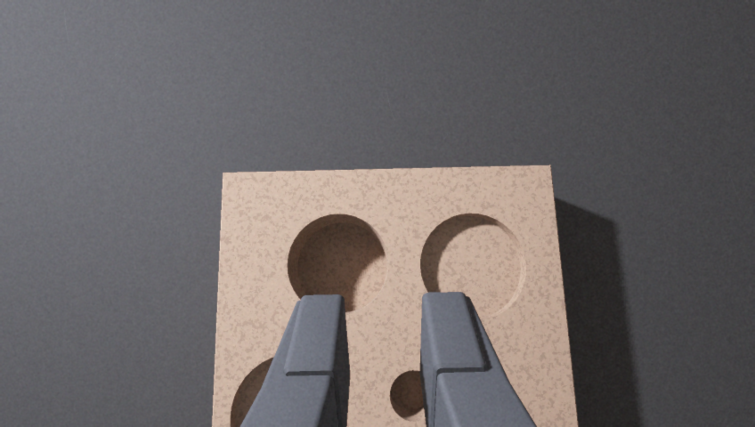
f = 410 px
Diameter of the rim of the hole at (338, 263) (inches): 1.6
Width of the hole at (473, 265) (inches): 1.6
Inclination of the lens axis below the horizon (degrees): 80
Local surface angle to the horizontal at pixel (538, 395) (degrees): 0
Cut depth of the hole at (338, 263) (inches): 0.9
